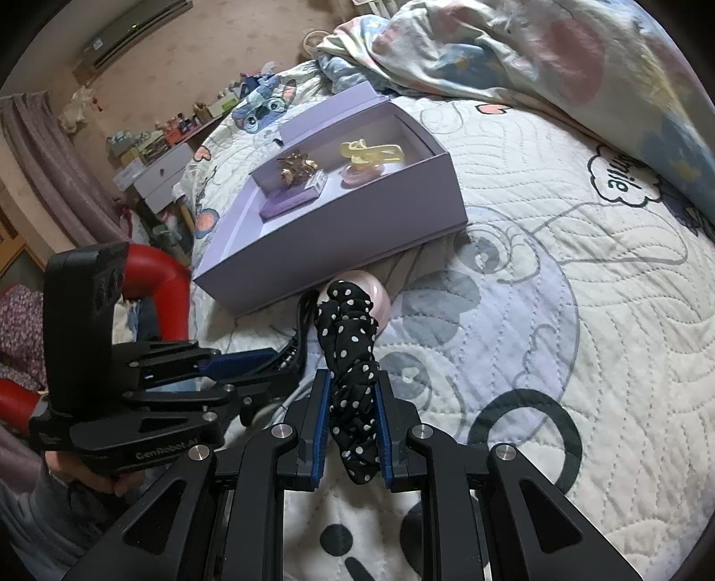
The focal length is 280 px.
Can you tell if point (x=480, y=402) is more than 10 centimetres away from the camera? yes
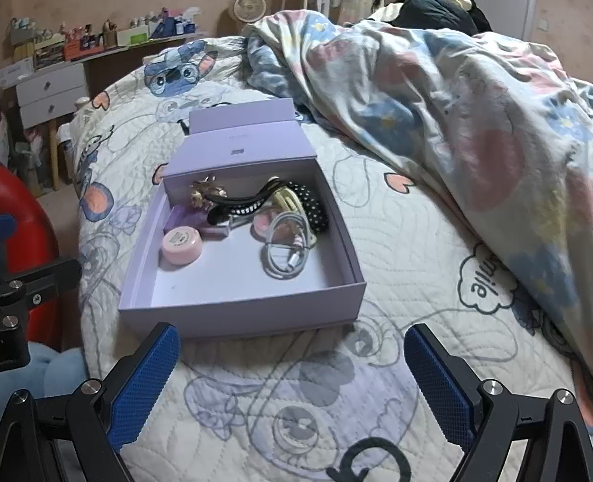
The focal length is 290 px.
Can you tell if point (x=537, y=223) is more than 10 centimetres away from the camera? yes
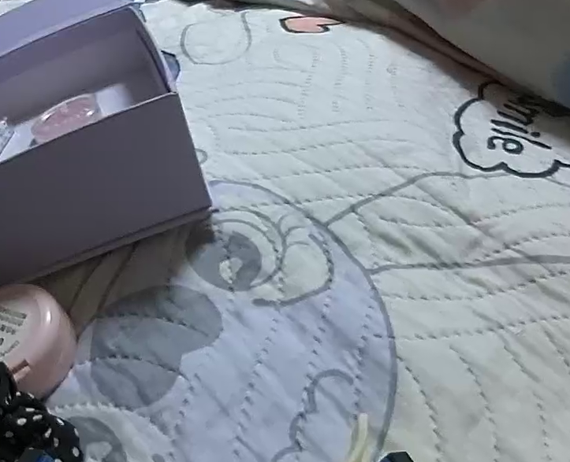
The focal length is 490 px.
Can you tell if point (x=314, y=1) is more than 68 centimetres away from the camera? no
